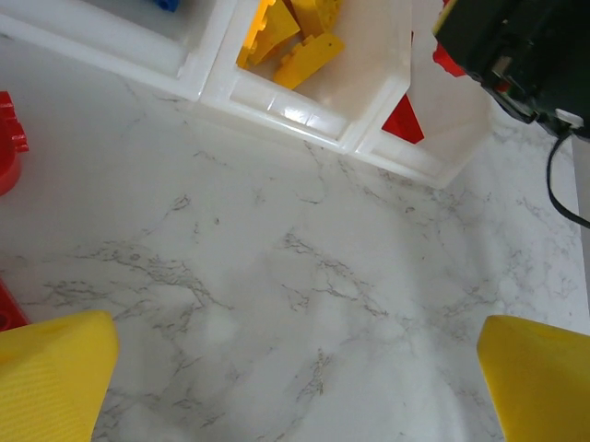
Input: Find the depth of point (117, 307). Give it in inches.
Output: 8.2 inches
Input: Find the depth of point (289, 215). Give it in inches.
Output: 11.1 inches
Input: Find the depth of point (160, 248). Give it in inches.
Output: 8.9 inches
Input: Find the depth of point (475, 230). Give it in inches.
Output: 16.4 inches
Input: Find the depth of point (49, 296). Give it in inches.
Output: 7.5 inches
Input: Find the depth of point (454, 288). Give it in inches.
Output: 15.0 inches
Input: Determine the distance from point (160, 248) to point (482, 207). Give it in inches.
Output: 14.7 inches
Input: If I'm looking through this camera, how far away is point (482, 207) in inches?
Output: 17.0 inches
